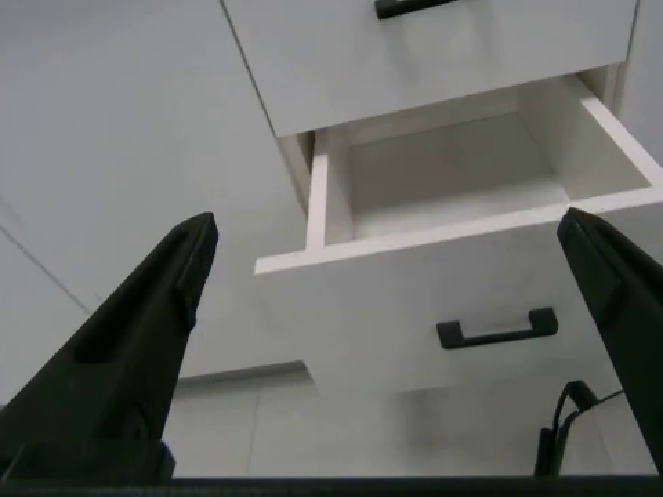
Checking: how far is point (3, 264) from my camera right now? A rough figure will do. 64cm
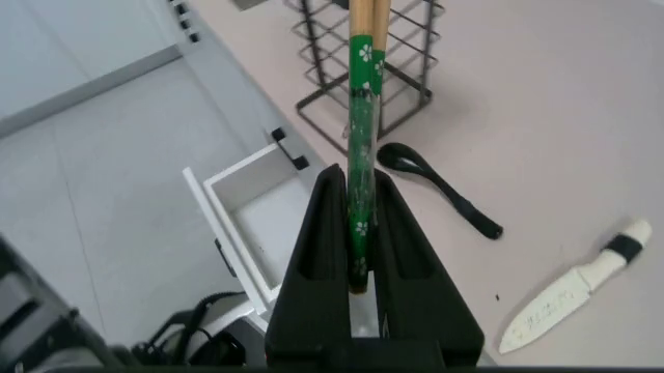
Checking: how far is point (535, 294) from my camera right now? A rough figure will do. 33cm
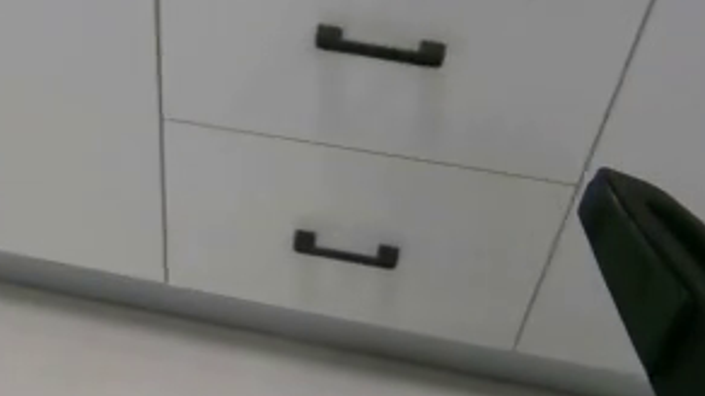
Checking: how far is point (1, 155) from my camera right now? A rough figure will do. 74cm
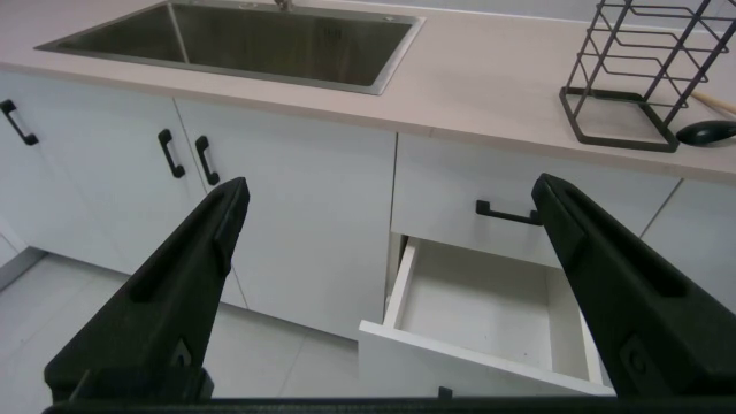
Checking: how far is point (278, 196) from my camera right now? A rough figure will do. 70cm
